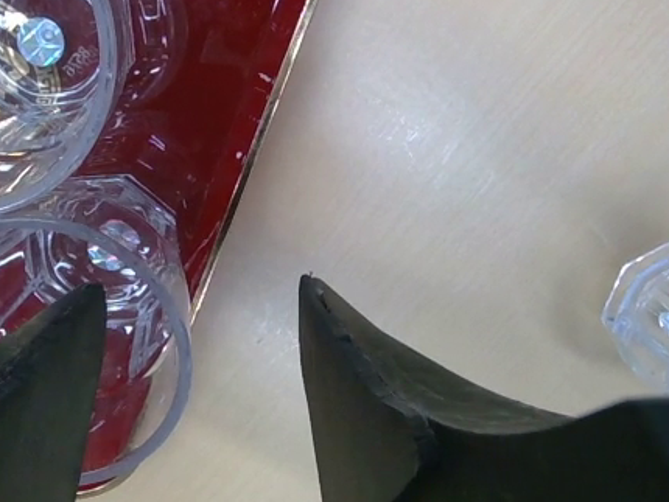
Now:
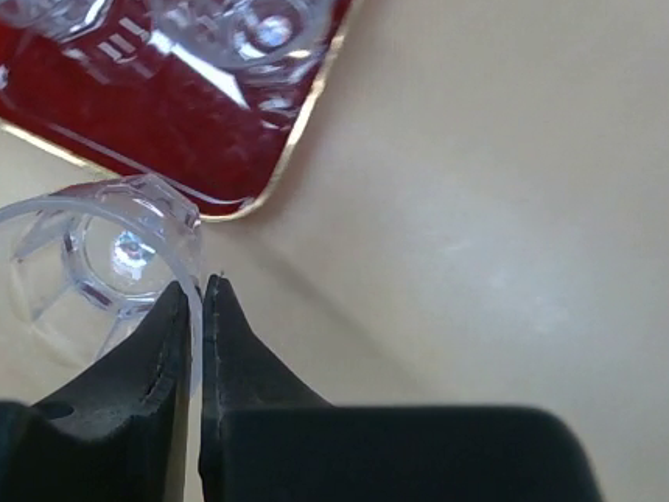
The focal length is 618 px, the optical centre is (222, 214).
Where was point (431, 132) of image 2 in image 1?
hidden
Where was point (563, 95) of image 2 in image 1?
[488, 299]
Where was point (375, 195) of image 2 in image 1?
[267, 414]
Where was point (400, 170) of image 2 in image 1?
[295, 387]
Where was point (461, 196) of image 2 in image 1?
hidden
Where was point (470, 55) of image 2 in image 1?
[377, 254]
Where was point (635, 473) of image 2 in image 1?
out of view
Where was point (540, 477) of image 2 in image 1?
on the gripper
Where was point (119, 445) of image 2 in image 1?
on the gripper
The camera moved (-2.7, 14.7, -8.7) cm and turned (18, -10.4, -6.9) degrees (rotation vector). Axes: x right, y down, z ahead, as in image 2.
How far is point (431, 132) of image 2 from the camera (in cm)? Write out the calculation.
In image 1: hidden, so can't triangulate
Estimated depth ~ 26.2 cm
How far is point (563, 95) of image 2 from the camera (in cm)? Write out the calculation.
In image 1: (488, 299)
Lens distortion: small
With the camera's turn undone = (488, 299) rotated by (-18, 10.4, 6.9) degrees = (648, 585)
Shift in y = 585 - 95 = 490 px
Pixels from centre = 585 - 214 = 371 px
Depth = (focal length * move down - pixels from centre * move ahead) / shift = (618 * 14.7 - 371 * (-8.7)) / 490 = (9084.6 - (-3227.7)) / 490 = 12312.3 / 490 = 25.1 cm
